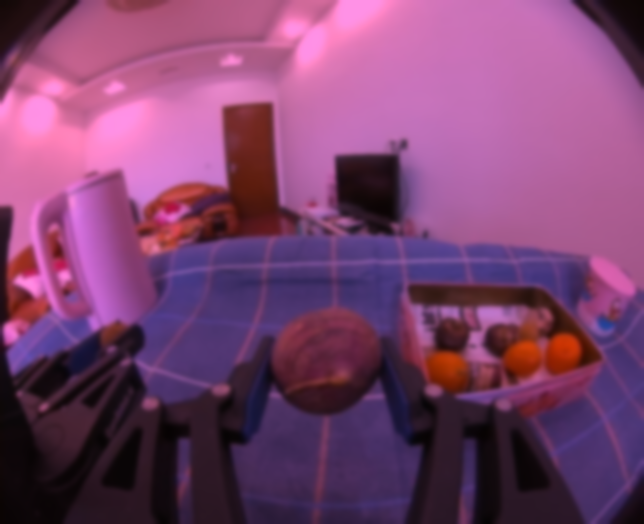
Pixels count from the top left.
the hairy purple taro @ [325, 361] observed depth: 8.5cm
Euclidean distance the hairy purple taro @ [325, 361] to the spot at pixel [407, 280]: 23.8cm
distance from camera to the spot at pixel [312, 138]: 262.9cm
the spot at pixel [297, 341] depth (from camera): 9.1cm
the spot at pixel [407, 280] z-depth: 29.8cm
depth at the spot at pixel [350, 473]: 12.4cm
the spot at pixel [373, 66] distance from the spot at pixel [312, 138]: 136.3cm
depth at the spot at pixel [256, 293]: 31.4cm
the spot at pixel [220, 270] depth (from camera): 33.4cm
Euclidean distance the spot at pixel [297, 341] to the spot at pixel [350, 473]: 11.2cm
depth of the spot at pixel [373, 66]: 137.0cm
